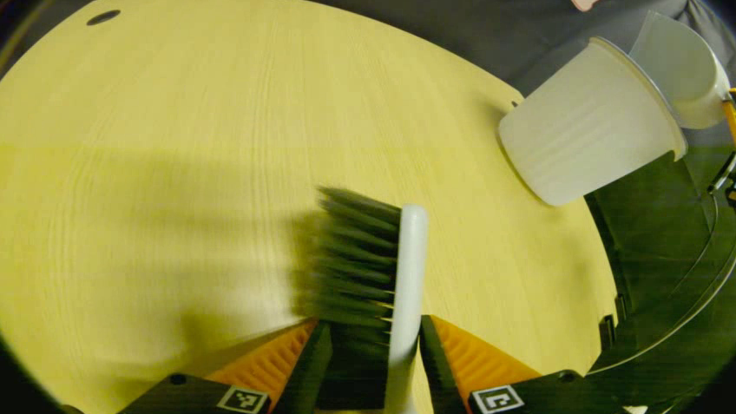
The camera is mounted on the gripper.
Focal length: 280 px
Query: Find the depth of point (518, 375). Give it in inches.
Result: 2.9 inches
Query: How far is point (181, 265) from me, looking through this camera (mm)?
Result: 111 millimetres
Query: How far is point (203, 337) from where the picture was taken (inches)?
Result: 4.0 inches
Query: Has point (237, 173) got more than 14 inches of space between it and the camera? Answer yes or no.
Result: no
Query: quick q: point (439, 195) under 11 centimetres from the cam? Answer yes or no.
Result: no
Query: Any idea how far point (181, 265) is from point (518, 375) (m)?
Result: 0.158 metres
